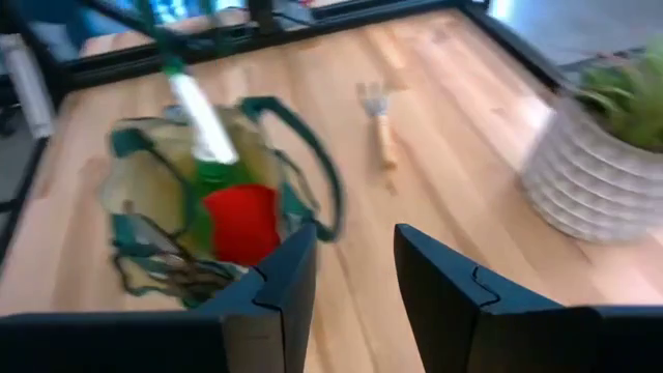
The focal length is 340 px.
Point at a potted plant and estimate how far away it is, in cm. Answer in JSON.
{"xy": [593, 170], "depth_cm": 27.6}
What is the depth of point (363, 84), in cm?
51.9
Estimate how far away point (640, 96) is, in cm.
24.1
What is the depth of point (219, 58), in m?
0.60
